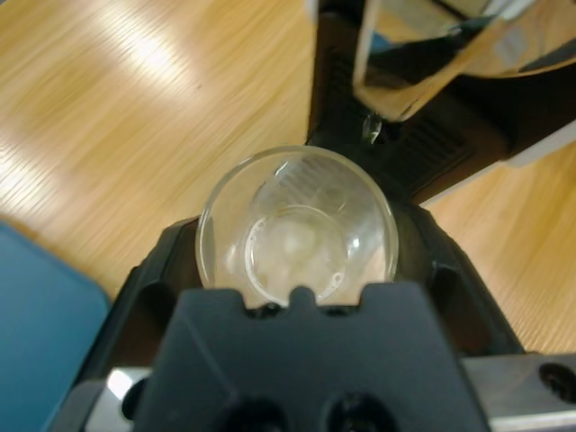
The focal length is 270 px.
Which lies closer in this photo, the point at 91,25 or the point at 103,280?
the point at 103,280

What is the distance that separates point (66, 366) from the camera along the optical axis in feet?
0.568

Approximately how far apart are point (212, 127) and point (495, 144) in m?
0.191

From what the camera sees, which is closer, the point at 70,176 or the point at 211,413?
the point at 211,413

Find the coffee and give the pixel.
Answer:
(292, 253)

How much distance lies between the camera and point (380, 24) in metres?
0.059

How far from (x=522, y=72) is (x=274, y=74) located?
20.4cm

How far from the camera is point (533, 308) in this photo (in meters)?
0.203

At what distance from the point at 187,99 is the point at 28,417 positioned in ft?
0.828

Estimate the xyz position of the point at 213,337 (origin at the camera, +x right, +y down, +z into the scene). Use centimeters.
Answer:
(-1.5, 2.0, 5.0)

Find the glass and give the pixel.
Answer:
(297,229)

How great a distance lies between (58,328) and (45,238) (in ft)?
0.212

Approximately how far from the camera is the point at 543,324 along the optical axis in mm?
201

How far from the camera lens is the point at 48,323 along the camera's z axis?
0.583ft

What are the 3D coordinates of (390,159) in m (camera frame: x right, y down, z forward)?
(0.050, -0.038, 0.139)

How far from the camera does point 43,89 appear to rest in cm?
21.2

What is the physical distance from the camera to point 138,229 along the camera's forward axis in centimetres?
19.6

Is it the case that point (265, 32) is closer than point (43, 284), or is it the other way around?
point (43, 284)

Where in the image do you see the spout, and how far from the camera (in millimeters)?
(371, 129), 128 millimeters

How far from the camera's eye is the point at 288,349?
0.157 feet
